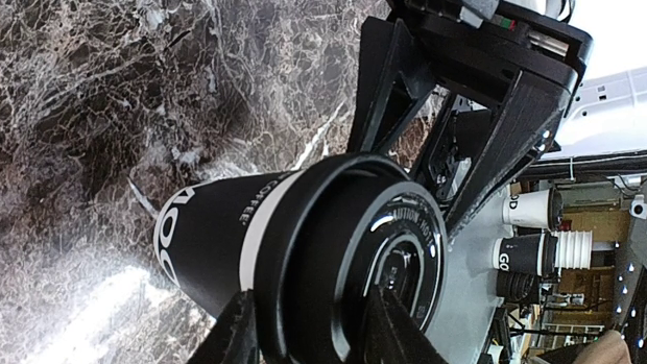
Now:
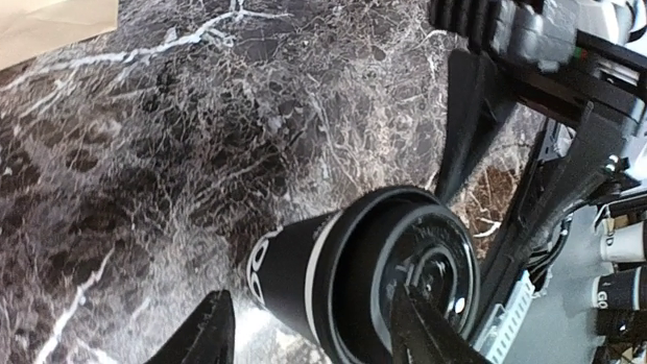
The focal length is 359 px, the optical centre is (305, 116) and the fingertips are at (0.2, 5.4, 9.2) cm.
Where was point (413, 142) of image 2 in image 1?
[320, 65]
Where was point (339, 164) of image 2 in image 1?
[230, 76]
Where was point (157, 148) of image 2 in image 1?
[3, 36]
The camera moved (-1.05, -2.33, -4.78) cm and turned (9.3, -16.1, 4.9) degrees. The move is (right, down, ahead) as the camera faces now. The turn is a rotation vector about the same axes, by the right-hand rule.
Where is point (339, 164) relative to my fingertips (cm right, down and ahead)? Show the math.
In image 1: (230, 76)
Lens distortion: small
Corrected for the turn = (230, 76) rotated by (-9.3, 16.1, -4.9) degrees = (332, 137)
Parallax in y = 137 - 164 = -27 px
Pixels from centre = 137 - 116 = 21 px
Depth = (focal length * move down - pixels from centre * move ahead) / parallax = (359 * (-2.33) - 21 * (-4.78)) / (-27) = (-836.47 - (-100.38)) / (-27) = -736.09 / (-27) = 27.3 cm
Right of the camera = (x - centre x) * depth / focal length = (339 - 305) * 27.3 / 359 = 2.6 cm
Down from the camera = (y - centre y) * depth / focal length = (164 - 116) * 27.3 / 359 = 3.7 cm
Offset = (right, down, depth) - fingertips = (2.6, 3.7, 27.3) - (0.2, 5.4, 9.2) = (2.4, -1.7, 18.1) cm
Between the fingers? no
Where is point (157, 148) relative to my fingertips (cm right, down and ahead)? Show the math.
In image 1: (3, 36)
Lens distortion: too large to triangulate
Depth by eye ~ 20.7 cm
Right of the camera ~ -9.1 cm
Down from the camera ~ 2.0 cm
Offset = (right, down, depth) - fingertips = (-9.1, 2.0, 20.7) - (0.2, 5.4, 9.2) = (-9.3, -3.4, 11.5) cm
Between the fingers? no
